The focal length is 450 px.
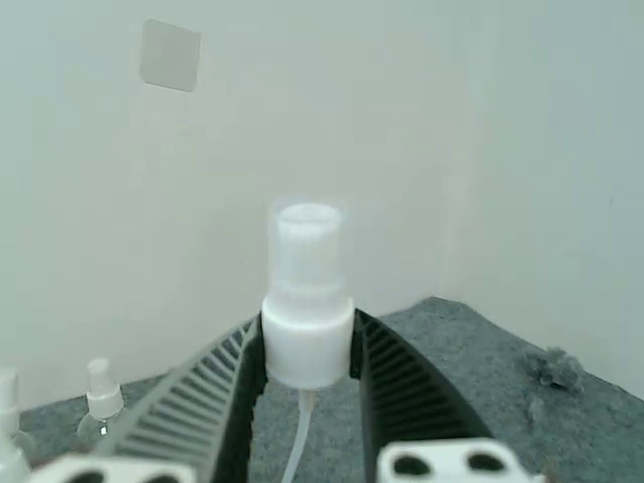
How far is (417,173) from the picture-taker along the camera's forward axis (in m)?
0.758

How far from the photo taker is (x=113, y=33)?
1.480ft

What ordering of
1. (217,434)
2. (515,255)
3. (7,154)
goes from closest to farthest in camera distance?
(217,434) < (7,154) < (515,255)

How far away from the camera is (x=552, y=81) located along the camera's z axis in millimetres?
668

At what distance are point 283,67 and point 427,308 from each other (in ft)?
1.605

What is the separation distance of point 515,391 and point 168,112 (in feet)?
1.879

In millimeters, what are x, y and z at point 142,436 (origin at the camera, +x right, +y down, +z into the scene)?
(-32, 34, 81)

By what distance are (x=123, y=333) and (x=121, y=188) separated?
7.13 inches

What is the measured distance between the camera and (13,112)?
0.423 m

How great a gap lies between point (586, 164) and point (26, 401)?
78.2 centimetres

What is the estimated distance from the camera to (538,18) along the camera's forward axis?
2.198 feet

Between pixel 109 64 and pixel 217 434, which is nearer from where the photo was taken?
pixel 217 434

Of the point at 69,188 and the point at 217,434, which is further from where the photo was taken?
the point at 69,188

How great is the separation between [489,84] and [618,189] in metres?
0.262

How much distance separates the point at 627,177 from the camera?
0.613 m

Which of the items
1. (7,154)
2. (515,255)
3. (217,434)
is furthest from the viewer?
(515,255)

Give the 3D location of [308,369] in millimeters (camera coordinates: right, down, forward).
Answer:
(-3, 33, 119)

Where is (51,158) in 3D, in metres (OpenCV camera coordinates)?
(-0.268, -0.085, 0.454)

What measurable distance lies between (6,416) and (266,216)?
37.0cm

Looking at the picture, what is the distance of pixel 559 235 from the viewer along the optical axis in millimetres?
700

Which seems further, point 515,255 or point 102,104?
point 515,255

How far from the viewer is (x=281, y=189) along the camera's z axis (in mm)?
619

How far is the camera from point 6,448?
10.99 inches
